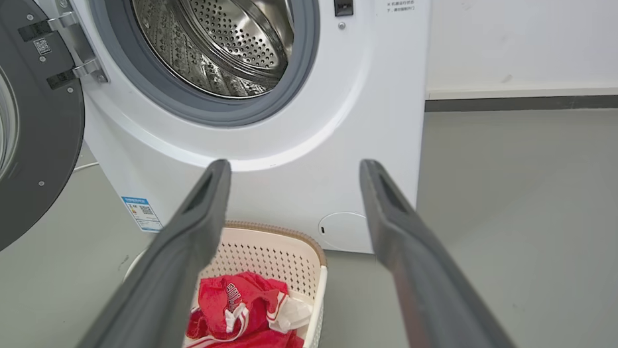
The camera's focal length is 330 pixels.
Question: Tell me: the surface at (141, 68) or the dark skirting near (530, 101), which is nearer the camera?
Answer: The surface at (141, 68).

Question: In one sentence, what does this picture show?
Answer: A two-fingered gripper is in front of a white front-loading washing machine, with a pale basket of red and white laundry on the grey floor below.

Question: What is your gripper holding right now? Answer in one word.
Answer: Nothing

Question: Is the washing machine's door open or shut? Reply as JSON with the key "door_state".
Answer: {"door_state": "open"}

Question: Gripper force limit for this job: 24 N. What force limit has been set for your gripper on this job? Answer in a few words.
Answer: 24 N

